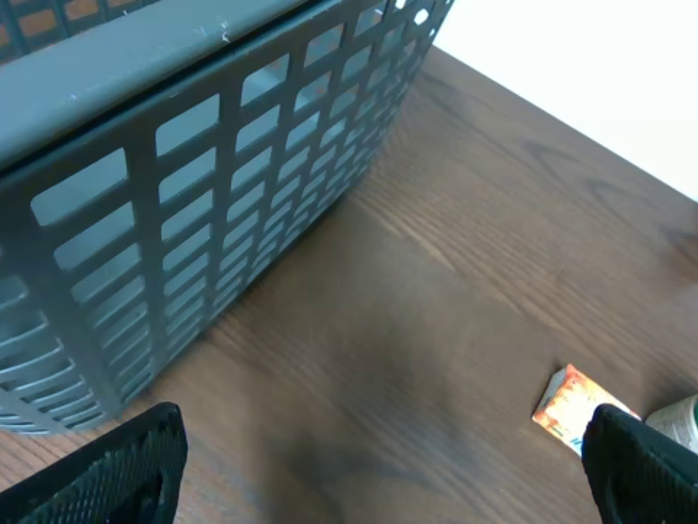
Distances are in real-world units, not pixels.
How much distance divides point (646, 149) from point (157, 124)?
2.116 feet

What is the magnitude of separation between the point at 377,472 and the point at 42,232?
0.271 meters

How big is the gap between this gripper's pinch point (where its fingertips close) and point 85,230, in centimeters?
9.9

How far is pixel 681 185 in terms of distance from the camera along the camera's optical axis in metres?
0.592

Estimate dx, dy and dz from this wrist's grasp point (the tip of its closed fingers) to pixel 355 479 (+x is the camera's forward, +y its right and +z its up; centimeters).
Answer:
(22.4, -0.1, -11.3)

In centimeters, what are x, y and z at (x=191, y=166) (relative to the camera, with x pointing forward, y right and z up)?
(16.7, -5.4, 3.3)

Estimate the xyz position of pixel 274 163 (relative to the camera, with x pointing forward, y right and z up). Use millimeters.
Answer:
(217, -33, 45)

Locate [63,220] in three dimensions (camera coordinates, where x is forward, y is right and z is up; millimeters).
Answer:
(125, -73, 11)

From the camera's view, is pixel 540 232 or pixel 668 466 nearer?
pixel 668 466

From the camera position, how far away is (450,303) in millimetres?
416

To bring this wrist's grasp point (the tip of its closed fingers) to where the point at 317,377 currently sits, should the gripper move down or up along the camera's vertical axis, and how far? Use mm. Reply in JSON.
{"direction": "down", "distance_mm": 52}

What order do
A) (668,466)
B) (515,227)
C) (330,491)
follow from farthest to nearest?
(515,227), (330,491), (668,466)

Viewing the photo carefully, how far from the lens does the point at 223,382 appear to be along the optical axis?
33.8cm

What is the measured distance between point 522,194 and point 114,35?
0.492 m

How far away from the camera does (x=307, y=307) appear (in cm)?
38.4

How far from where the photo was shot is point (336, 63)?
0.201 metres

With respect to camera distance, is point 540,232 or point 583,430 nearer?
point 583,430

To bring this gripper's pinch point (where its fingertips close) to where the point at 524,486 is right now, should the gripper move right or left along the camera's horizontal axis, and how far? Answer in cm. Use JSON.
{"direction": "right", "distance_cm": 12.4}

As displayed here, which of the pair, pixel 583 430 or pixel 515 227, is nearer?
pixel 583 430

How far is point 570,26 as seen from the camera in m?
0.547

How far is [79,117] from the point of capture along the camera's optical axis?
0.087 meters

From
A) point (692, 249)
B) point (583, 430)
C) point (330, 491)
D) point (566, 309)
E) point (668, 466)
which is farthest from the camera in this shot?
point (692, 249)

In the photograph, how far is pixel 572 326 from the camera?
16.97 inches

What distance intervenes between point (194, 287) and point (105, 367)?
0.172 ft

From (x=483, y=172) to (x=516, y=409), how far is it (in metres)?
0.270

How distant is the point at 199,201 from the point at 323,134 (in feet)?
0.285

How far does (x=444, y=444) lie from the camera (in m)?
0.345
